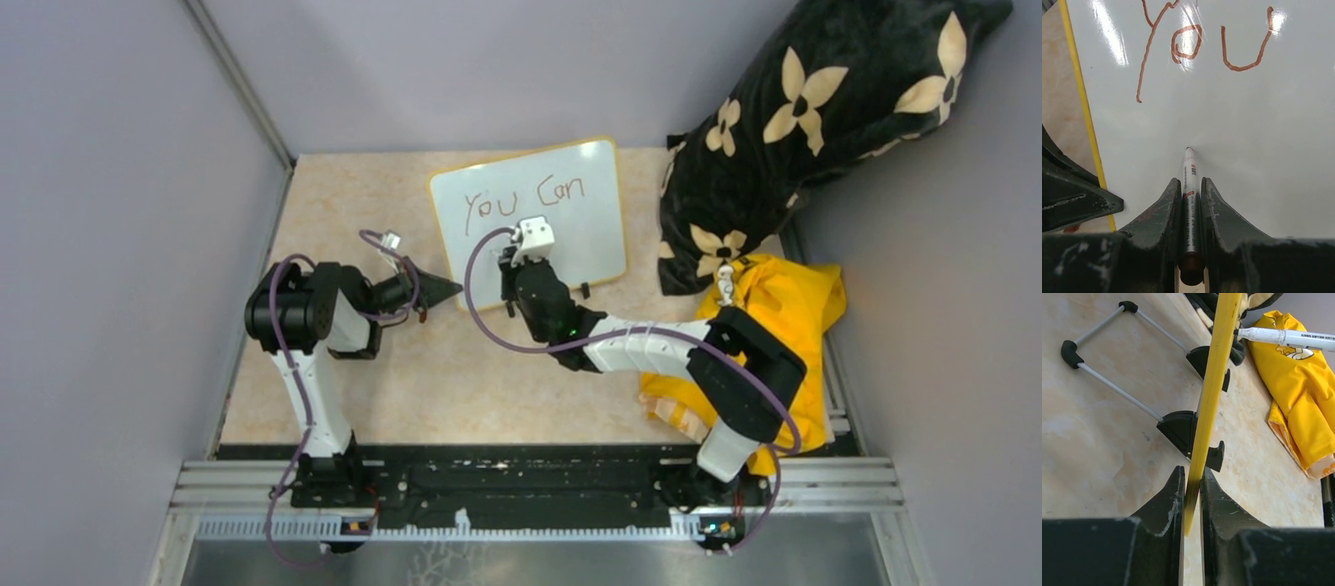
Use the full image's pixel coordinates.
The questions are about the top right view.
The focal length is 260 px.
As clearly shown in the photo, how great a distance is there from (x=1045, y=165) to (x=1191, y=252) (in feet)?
0.650

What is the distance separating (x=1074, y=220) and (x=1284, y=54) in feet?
0.748

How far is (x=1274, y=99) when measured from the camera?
0.192m

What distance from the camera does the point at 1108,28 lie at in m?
0.198

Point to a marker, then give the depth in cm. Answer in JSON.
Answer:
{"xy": [1188, 165], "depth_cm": 17.9}

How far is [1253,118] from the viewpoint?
0.200m

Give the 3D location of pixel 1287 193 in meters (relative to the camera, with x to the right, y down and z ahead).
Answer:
(0.084, 0.040, 0.218)

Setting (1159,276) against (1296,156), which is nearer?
(1159,276)

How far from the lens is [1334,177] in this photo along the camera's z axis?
204 millimetres

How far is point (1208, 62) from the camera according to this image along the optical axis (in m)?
0.193

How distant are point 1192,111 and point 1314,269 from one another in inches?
7.19

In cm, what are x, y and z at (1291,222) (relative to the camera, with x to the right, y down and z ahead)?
(9.1, 6.7, 22.7)

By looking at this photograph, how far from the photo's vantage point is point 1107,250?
0.034 meters

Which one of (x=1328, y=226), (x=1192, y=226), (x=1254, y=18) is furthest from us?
(x=1328, y=226)

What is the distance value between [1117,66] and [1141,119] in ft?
0.147

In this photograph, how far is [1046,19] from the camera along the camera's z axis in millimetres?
607

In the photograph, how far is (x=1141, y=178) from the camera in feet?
0.799

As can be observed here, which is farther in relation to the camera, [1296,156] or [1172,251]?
[1296,156]
